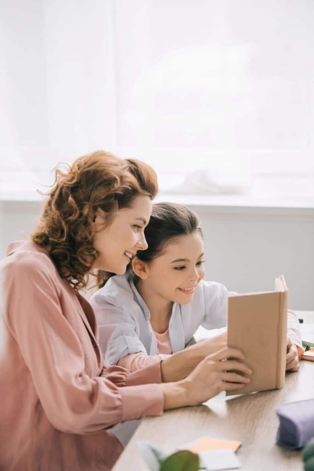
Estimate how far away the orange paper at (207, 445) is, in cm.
172.3
